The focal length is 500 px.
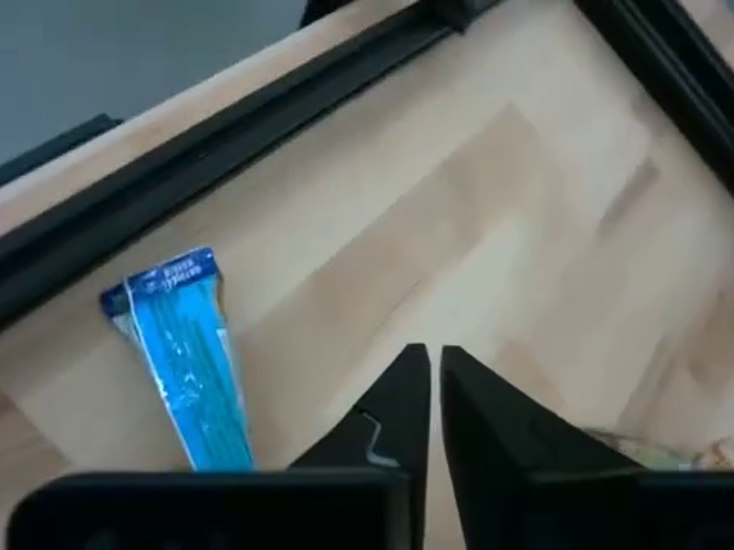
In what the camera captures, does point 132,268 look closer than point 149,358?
No

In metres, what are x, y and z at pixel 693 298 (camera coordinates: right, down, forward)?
(0.206, 0.015, 0.301)

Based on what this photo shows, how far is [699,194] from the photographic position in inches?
13.07

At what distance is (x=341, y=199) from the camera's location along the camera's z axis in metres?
0.229

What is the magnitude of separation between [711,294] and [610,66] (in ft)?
0.551

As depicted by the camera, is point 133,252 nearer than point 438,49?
Yes

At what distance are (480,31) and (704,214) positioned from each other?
0.197 m

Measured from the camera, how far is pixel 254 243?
8.19 inches

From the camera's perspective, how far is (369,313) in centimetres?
21.8

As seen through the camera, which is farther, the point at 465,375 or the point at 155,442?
the point at 155,442

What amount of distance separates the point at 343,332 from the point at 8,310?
11.6cm

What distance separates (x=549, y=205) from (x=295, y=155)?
146 millimetres

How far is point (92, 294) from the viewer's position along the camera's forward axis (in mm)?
180

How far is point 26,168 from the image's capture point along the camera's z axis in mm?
188

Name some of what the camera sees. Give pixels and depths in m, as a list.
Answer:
- black metal frame rail [172,168]: 0.190 m

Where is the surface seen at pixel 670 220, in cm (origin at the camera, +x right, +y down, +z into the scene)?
(19.8, -3.5, 31.3)

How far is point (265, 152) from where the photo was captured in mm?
217

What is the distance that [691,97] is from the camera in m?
0.332
